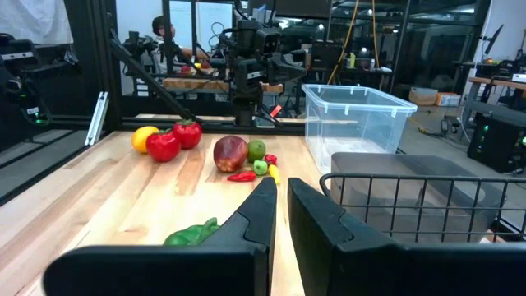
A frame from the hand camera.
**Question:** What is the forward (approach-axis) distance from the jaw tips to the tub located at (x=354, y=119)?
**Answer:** 0.378 m

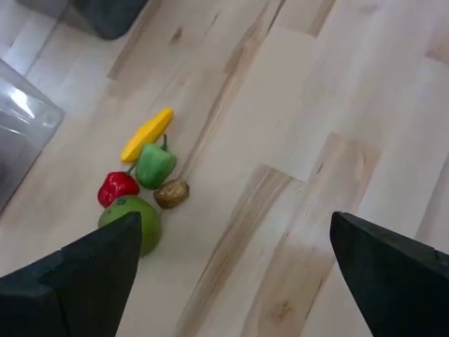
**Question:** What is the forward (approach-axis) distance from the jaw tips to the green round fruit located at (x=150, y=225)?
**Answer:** 0.104 m

